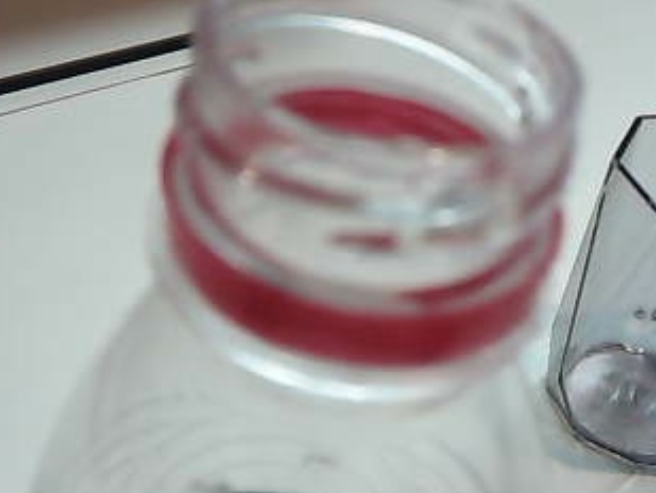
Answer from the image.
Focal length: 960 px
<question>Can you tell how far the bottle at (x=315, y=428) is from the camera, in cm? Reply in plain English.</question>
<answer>The bottle at (x=315, y=428) appears at a camera distance of 33cm.</answer>
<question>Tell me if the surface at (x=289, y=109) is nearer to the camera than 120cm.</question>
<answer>yes</answer>
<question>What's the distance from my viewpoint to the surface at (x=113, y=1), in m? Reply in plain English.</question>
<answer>From the lens, the surface at (x=113, y=1) is about 0.55m away.</answer>
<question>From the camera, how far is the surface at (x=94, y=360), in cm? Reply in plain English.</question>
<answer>The depth of the surface at (x=94, y=360) is 34cm.</answer>
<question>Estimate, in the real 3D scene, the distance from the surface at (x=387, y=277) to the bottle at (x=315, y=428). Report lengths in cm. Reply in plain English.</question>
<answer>The Euclidean distance from the surface at (x=387, y=277) to the bottle at (x=315, y=428) measures 9cm.</answer>
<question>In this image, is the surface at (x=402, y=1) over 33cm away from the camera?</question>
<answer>yes</answer>
